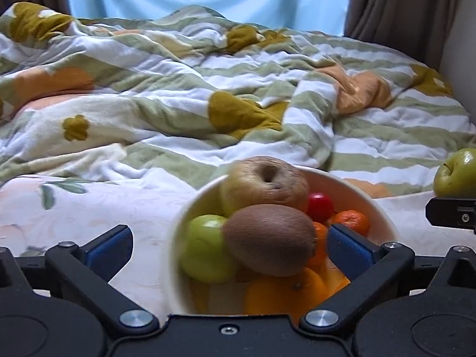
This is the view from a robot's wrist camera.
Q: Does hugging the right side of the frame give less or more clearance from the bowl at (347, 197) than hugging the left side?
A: less
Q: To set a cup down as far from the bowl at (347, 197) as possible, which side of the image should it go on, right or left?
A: left
